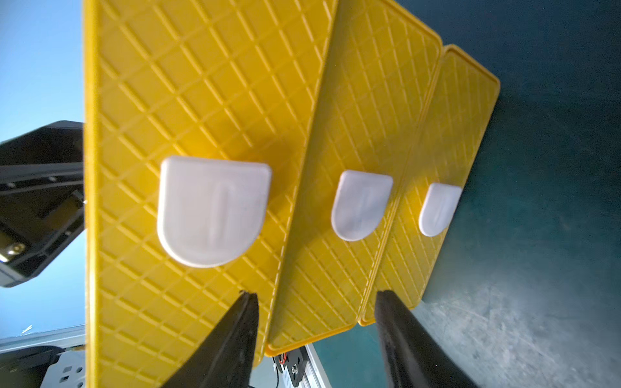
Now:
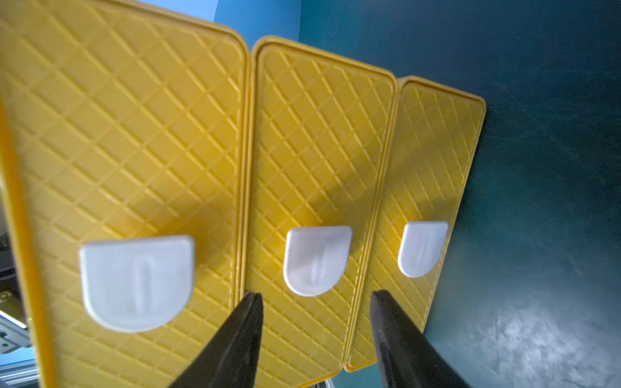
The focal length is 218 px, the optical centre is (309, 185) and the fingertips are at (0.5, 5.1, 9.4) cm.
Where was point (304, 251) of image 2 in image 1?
[352, 193]
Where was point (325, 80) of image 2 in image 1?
[390, 30]
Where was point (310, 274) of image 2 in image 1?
[353, 217]
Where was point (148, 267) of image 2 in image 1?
[228, 193]
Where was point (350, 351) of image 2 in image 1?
[366, 306]
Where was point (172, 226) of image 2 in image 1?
[244, 156]
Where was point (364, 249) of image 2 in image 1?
[392, 205]
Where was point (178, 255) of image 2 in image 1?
[257, 184]
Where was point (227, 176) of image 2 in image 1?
[303, 110]
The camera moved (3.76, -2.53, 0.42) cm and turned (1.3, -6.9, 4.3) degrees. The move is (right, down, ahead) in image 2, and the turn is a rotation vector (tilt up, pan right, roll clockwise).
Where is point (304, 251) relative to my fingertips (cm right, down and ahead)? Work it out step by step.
Match in image 1: (352, 193)
Lens distortion: small
With the camera's turn undone = (352, 193) rotated by (-1.3, 6.9, -4.3) degrees = (381, 194)
Disparity in x = 381 - 304 = 77 px
Pixels from centre = 381 - 309 = 72 px
Depth = (focal length * move right - pixels from centre * move ahead) / disparity = (218 * 3.76 - 72 * 0.42) / 77 = (819.68 - 30.24) / 77 = 789.44 / 77 = 10.3 cm
Right of the camera: about -0.3 cm
Down from the camera: about 2.9 cm
From the fingertips = (right, down, depth) - fingertips = (-0.3, 2.9, 10.3) - (0.5, 5.1, 9.4) = (-0.8, -2.2, 0.9) cm
Between the fingers? no
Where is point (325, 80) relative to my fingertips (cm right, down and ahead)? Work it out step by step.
Match in image 1: (390, 30)
Lens distortion: small
With the camera's turn undone = (390, 30) rotated by (-1.3, 6.9, -4.3) degrees = (407, 23)
Disparity in x = 407 - 325 = 82 px
Pixels from centre = 407 - 309 = 98 px
Depth = (focal length * move right - pixels from centre * move ahead) / disparity = (218 * 3.76 - 98 * 0.42) / 82 = (819.68 - 41.16) / 82 = 778.52 / 82 = 9.5 cm
Right of the camera: about 0.7 cm
Down from the camera: about -4.3 cm
From the fingertips = (right, down, depth) - fingertips = (0.7, -4.3, 9.5) - (0.5, 5.1, 9.4) = (0.2, -9.4, 0.1) cm
Between the fingers? no
